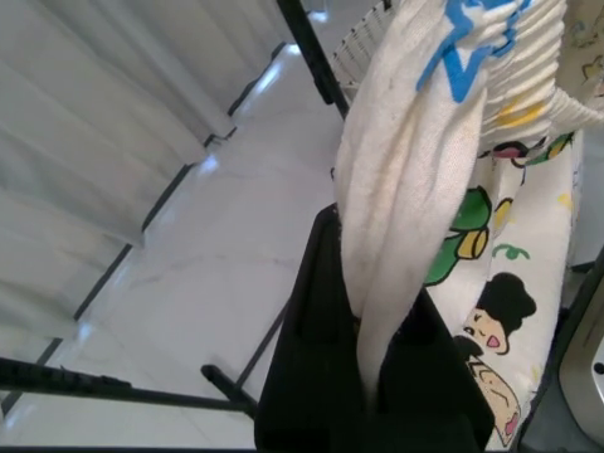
**What's the distance from my viewpoint to the surface at column 249, row 120?**
1.59 meters

**is the camera less than 2 meters away from the surface at column 186, row 203
Reply YES or NO.**
YES

**Let me know the depth of the surface at column 77, row 261.**
1.39 meters

**The surface at column 209, row 273 and the surface at column 301, row 73: which one is nearer to the camera?**
the surface at column 209, row 273

**How far away from the viewer does the surface at column 141, row 350 sit?**
1.31 meters

